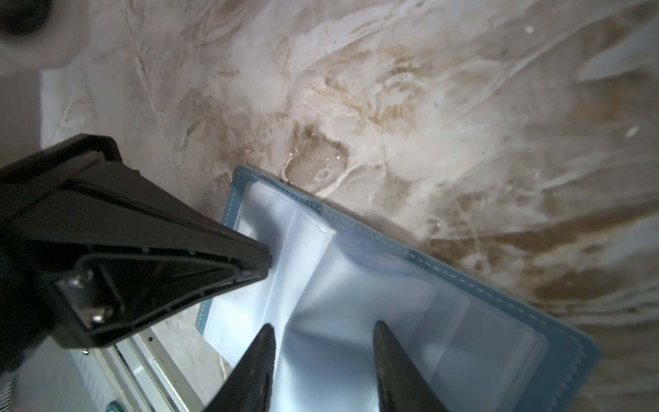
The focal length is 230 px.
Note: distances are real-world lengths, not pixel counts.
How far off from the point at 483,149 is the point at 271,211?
9.5 cm

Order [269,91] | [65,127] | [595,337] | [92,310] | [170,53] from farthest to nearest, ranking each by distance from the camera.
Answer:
[65,127] → [170,53] → [269,91] → [92,310] → [595,337]

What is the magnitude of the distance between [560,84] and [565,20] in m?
0.017

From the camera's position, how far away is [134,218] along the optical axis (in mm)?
87

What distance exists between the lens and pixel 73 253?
0.077m

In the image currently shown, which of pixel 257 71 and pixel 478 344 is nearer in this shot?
pixel 478 344

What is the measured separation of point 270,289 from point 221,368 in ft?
0.256

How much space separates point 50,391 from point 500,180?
0.558 metres

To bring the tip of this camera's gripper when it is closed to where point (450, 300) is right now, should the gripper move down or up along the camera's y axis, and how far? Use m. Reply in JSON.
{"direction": "up", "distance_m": 0.018}

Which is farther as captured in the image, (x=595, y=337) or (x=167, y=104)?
(x=167, y=104)

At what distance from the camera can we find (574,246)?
71 mm

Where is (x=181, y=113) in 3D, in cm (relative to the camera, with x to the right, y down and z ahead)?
(-9.7, -5.8, 15.7)

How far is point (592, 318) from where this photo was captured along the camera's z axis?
0.230 ft

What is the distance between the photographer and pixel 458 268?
0.086 meters

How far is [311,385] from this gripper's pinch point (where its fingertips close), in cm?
2.9

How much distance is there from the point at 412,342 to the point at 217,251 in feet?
0.281

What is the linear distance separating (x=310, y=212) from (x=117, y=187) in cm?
7.9

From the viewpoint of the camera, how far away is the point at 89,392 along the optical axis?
0.250m

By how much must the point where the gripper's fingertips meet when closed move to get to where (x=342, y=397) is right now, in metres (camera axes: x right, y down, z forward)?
(0.007, 0.028, 0.005)

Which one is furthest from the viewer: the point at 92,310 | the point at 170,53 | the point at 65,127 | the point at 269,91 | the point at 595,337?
the point at 65,127

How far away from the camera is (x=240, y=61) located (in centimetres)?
13.1

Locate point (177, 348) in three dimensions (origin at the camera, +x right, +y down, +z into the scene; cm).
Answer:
(-11.1, 10.1, 17.4)

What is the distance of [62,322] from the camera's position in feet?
0.287

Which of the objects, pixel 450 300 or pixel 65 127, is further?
pixel 65 127

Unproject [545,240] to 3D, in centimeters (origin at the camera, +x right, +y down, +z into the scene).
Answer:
(7.1, 1.1, 7.4)

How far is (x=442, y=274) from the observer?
0.087 meters

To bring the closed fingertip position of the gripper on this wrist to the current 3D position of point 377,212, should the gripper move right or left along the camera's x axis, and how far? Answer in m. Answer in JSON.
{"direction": "right", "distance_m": 0.022}
